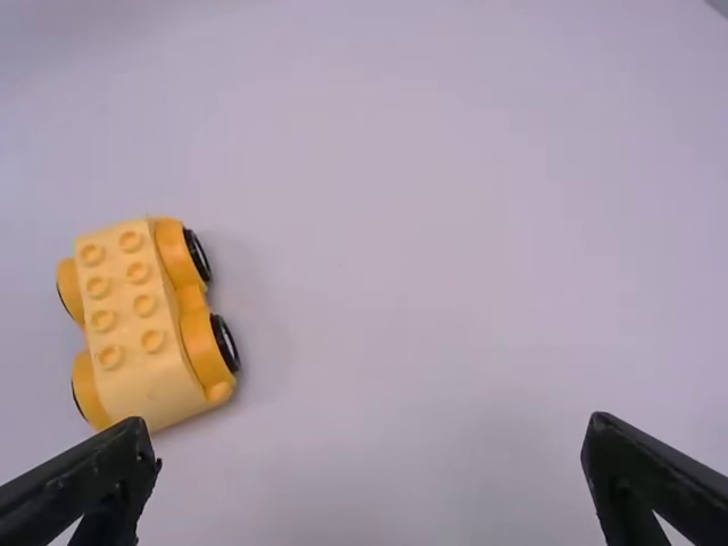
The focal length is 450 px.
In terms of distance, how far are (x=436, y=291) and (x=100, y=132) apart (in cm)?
21.8

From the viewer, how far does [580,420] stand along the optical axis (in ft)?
0.65

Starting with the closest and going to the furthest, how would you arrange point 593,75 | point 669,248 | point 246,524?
1. point 246,524
2. point 669,248
3. point 593,75

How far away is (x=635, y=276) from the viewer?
22.8cm

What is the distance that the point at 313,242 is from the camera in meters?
0.23

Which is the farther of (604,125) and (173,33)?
(173,33)

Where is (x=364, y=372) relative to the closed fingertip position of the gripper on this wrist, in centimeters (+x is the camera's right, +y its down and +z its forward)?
(-0.1, 0.8, 10.9)

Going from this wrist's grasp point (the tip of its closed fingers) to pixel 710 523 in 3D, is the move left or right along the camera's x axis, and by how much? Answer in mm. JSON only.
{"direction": "right", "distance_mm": 47}

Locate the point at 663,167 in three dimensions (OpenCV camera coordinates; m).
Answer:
(0.175, -0.065, 0.260)

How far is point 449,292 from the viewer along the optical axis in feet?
0.73

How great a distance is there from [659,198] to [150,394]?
10.82 inches

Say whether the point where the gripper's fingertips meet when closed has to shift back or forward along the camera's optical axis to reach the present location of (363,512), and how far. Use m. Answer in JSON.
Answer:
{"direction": "forward", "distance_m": 0.085}

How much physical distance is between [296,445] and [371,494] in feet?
0.12

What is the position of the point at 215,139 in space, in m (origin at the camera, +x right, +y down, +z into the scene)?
(-0.088, -0.082, 0.262)

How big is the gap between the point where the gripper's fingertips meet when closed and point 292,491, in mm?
107

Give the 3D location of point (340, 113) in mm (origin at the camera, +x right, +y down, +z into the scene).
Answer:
(-15, -101, 273)

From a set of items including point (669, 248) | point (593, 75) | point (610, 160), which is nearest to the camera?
point (669, 248)

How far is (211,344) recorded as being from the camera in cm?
17.5

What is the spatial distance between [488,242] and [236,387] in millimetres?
145

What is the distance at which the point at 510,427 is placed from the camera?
0.20m

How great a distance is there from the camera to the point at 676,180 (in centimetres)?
25.6

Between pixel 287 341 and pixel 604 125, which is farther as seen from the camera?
pixel 604 125

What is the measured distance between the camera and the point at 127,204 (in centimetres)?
24.2

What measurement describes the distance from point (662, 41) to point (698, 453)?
0.908ft

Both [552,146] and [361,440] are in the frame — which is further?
[552,146]

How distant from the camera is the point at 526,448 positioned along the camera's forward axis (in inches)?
7.52
